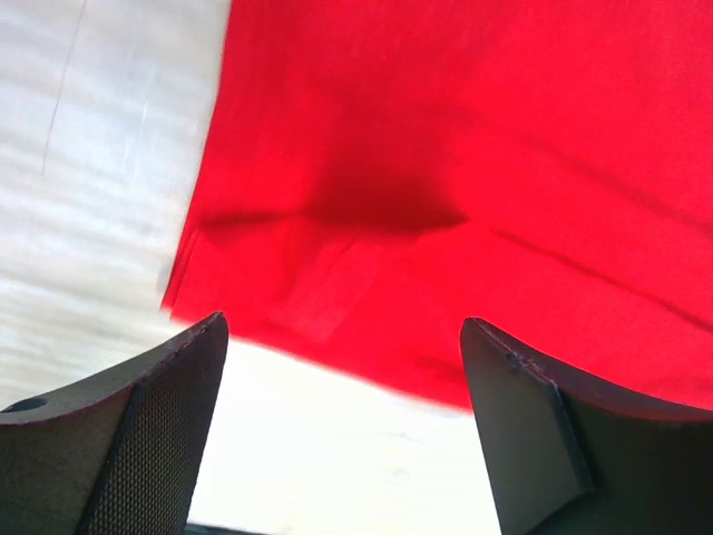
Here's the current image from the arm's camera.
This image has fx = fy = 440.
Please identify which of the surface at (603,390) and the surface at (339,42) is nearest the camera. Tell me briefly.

Looks like the surface at (603,390).

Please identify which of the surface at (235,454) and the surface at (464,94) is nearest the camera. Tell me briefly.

Looks like the surface at (464,94).

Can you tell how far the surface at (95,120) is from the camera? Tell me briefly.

Roughly 7.6 inches.

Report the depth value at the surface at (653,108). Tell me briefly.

Depth: 8.4 inches.

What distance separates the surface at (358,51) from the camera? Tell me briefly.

Depth: 7.5 inches.

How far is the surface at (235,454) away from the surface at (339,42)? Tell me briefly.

Close to 10.1 inches.

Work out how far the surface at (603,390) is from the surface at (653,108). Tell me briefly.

roughly 7.5 inches

